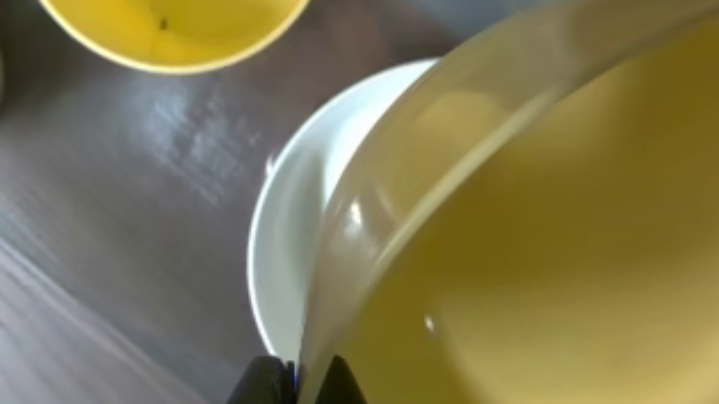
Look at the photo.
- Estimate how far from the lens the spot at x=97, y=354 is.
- 267 mm
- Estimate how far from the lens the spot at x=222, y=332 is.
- 271 mm
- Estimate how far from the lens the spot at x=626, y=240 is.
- 130 mm
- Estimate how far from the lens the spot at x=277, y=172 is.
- 234 mm
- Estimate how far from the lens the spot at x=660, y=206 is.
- 129 mm
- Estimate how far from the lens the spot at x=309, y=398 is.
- 83 mm
